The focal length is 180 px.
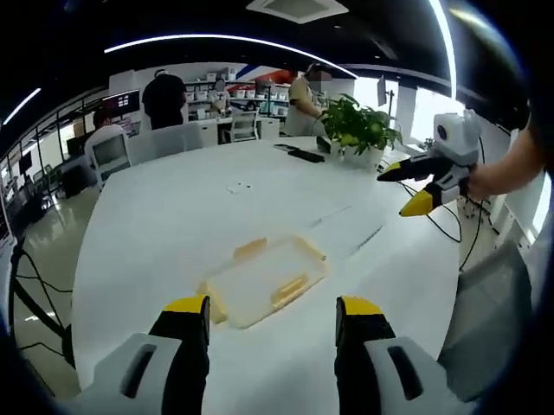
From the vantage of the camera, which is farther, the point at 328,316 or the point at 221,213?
the point at 221,213

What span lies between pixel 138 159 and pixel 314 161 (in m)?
0.903

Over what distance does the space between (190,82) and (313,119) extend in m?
4.661

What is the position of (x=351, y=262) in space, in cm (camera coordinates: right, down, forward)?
(13.8, 8.5, 29.6)

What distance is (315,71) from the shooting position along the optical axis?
4.230ft

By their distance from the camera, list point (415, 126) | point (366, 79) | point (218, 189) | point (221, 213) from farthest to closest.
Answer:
point (366, 79), point (415, 126), point (218, 189), point (221, 213)

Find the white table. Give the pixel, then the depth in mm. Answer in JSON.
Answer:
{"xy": [199, 215], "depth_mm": 391}

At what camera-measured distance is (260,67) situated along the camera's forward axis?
14.747ft

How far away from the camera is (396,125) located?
453.4cm

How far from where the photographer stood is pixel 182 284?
0.241 m

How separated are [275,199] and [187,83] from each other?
549.3 centimetres

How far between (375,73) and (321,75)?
518.5cm

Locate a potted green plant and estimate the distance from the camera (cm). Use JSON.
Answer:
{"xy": [359, 130], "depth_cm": 65.6}

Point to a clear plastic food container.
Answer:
[264, 278]

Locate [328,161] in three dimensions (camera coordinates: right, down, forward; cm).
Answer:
(25.0, -24.5, 79.1)

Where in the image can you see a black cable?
(447, 233)

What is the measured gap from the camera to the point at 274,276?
0.268m

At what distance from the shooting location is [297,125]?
1531 millimetres

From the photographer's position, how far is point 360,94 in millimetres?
4707

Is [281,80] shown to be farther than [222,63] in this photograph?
Yes

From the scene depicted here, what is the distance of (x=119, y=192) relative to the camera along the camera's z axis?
1.587ft
